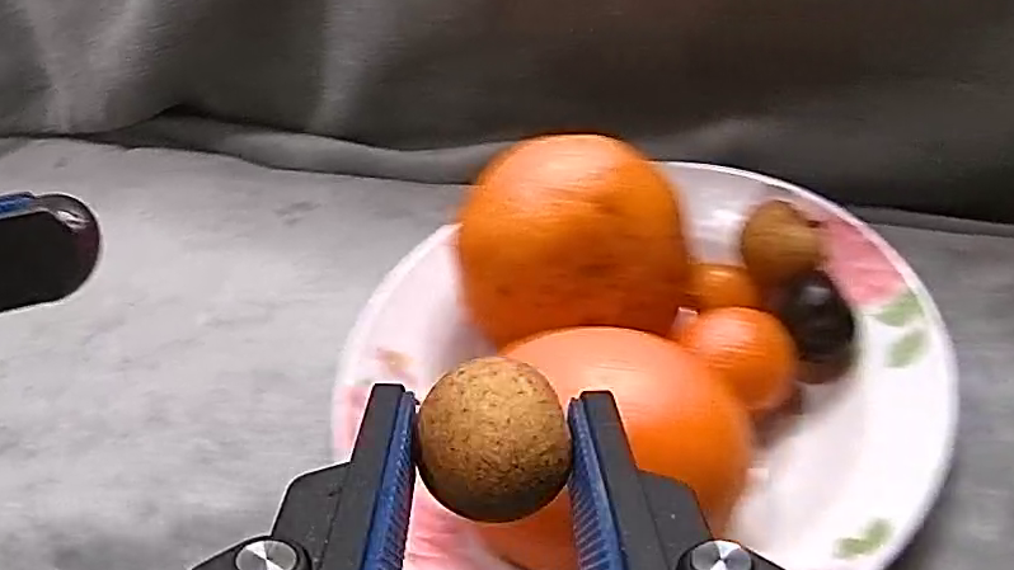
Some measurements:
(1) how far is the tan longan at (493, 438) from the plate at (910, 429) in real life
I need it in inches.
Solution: About 5 inches
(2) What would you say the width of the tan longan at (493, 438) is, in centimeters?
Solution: About 2 centimeters
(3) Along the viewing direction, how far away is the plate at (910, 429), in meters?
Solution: About 0.18 meters
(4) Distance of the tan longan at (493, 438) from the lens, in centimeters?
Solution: About 11 centimeters
